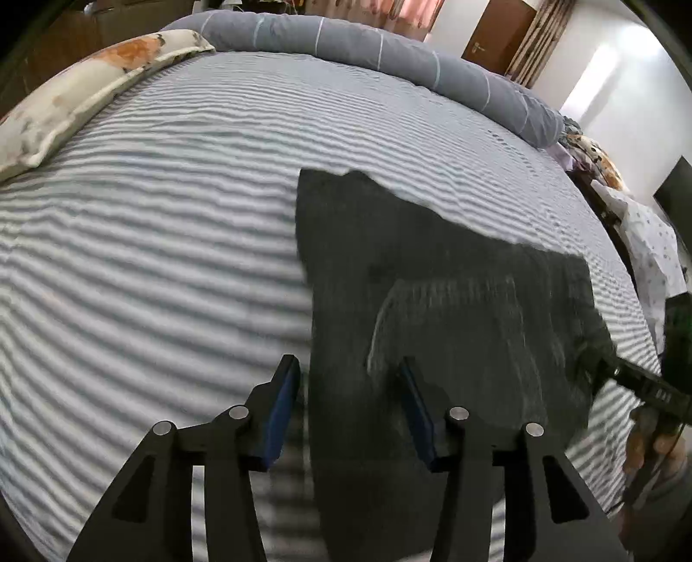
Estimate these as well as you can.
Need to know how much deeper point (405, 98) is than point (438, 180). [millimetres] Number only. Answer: 158
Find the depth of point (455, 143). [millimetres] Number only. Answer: 336
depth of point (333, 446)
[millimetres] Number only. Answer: 98
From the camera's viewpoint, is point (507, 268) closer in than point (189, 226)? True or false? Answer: False.
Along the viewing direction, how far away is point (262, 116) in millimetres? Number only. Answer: 229
